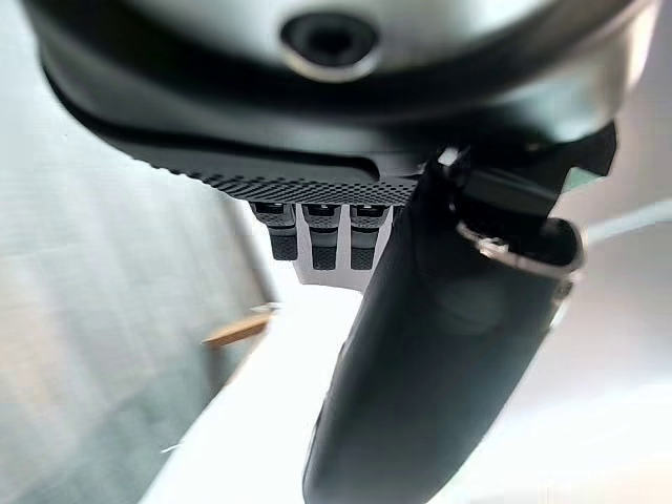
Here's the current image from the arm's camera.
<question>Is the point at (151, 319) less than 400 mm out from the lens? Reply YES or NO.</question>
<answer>NO</answer>
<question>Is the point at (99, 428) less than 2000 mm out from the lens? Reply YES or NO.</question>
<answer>YES</answer>
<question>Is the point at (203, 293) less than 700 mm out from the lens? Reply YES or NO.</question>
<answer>NO</answer>
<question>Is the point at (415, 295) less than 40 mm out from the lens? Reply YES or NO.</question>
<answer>NO</answer>
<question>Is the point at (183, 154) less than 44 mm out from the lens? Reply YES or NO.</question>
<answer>NO</answer>
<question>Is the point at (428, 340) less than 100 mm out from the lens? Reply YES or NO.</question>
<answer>YES</answer>
